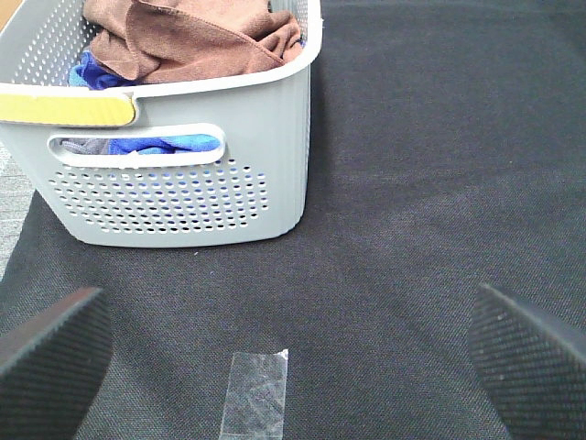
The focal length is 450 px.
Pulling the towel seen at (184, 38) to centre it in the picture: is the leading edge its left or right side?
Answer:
right
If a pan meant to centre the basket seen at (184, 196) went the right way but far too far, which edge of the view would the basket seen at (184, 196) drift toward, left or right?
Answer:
right
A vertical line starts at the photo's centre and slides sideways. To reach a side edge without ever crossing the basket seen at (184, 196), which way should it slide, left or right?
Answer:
right
